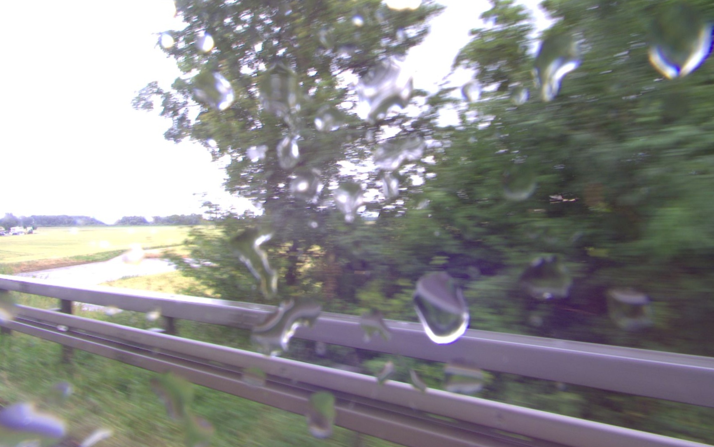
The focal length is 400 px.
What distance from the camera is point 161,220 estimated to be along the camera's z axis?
5.31 metres

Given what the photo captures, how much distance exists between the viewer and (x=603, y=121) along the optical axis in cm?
416

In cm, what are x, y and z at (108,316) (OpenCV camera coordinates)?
(-459, 165, 741)

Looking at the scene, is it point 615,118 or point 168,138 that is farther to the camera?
point 168,138

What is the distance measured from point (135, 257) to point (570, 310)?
8045 centimetres

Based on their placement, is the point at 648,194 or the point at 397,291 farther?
the point at 397,291

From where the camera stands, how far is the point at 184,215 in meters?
5.32

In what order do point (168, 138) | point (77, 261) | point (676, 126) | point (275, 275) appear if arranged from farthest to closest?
point (77, 261), point (168, 138), point (275, 275), point (676, 126)

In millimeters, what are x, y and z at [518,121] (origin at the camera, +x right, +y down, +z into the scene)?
(1681, -1013, 4250)

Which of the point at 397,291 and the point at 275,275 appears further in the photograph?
the point at 275,275

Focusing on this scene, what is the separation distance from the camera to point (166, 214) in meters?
5.18

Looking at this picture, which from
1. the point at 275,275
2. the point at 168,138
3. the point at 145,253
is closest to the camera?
the point at 275,275

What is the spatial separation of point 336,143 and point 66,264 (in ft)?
235

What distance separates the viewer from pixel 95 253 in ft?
233

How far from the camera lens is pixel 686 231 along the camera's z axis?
297 centimetres

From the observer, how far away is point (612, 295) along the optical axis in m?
4.95

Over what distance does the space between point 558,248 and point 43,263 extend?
7248cm

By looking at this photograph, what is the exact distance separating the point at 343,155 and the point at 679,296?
140 inches

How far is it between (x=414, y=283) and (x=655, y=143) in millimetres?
2672

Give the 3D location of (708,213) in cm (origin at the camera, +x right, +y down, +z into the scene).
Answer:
(277, -8, 321)

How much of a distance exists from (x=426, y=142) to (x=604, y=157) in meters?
3.70

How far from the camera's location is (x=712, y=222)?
322 cm

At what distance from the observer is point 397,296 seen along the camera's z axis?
4.70m
